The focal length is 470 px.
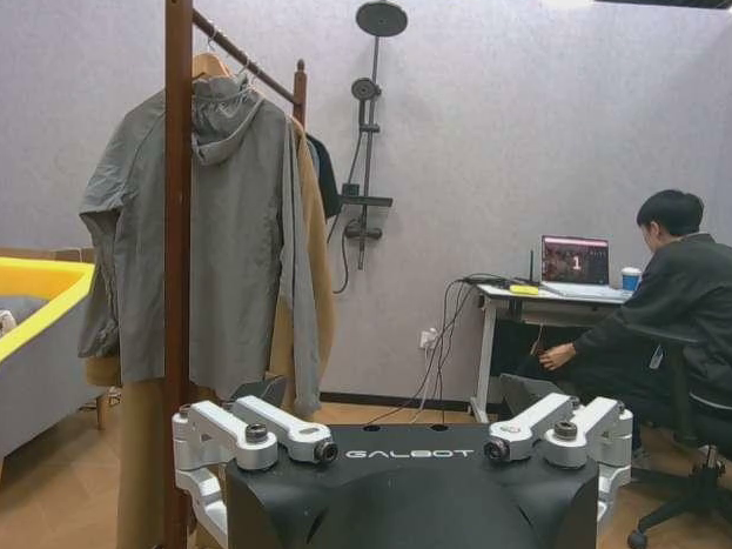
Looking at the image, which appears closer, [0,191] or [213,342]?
[213,342]

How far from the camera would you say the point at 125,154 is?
3.396 feet

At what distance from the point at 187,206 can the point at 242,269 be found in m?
0.17

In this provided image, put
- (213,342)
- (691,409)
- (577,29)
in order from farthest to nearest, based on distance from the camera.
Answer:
(577,29) → (691,409) → (213,342)

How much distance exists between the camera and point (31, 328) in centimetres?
156.6

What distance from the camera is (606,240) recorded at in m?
2.28

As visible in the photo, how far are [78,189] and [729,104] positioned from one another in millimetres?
3452

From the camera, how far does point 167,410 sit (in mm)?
966

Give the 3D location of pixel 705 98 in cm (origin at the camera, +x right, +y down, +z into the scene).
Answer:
(173.1, -89.9, 232.6)

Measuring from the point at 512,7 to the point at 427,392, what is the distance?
2.02 meters

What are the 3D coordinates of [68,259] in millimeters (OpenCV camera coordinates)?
(-1551, -80, 2417)

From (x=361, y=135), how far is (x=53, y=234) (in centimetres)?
181.3

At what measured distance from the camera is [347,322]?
8.174 feet

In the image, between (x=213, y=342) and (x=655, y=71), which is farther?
(x=655, y=71)

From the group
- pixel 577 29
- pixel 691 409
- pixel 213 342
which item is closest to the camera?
pixel 213 342

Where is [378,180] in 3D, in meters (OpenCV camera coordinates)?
(0.068, -0.487, 2.406)

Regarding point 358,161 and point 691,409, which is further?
point 358,161

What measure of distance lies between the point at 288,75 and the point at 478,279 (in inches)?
54.75

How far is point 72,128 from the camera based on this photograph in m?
2.53

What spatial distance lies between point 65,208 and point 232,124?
85.22 inches

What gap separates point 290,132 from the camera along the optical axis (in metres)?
0.94

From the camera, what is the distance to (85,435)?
197.9 centimetres

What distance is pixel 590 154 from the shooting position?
2.37 meters
